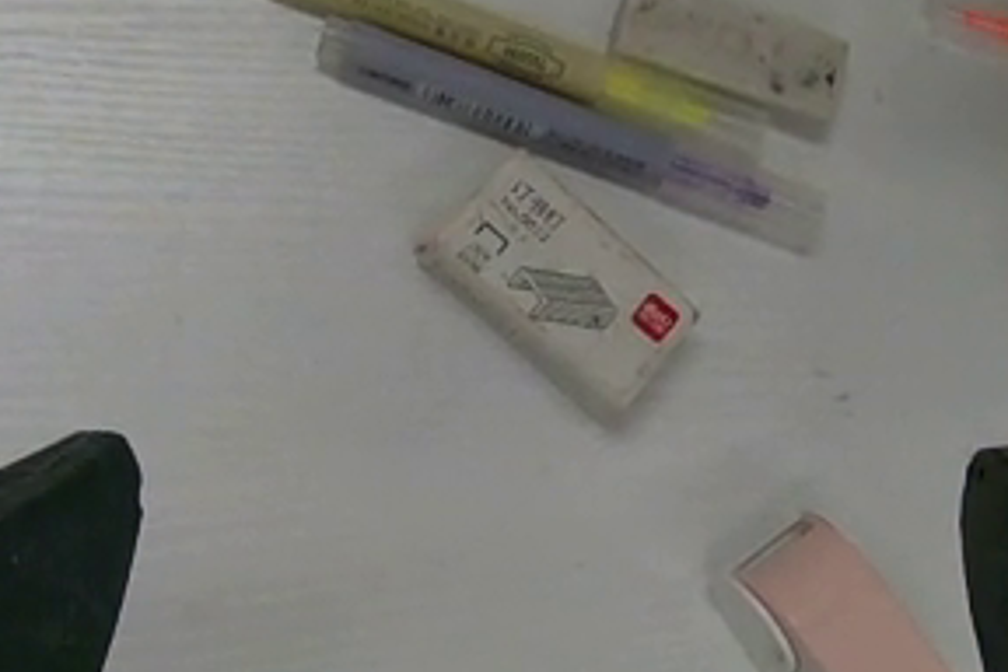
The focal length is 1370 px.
To grasp the small beige block near (729, 47), what opening width is needed? Roughly is fine.

21mm

Tell me the distance between the camera and the white labelled eraser near (565, 288). Roughly is fine.

287mm

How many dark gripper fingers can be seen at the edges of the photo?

Two

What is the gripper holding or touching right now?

The gripper is not holding or touching anything.

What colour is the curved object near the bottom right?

It is pink.

Measure how far the yellow stick near (470, 29) and the pink eraser near (869, 659) are from each other. Roughly is fine.

156mm

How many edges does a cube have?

Twelve edges

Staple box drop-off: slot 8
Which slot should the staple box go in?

Slot 8

